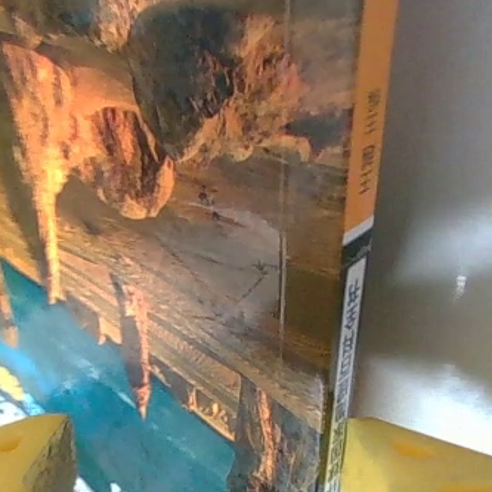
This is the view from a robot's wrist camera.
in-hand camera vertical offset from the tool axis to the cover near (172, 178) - 3.9 centimetres up
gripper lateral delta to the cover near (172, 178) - 0.6 centimetres to the left
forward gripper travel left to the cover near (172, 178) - 1.7 centimetres
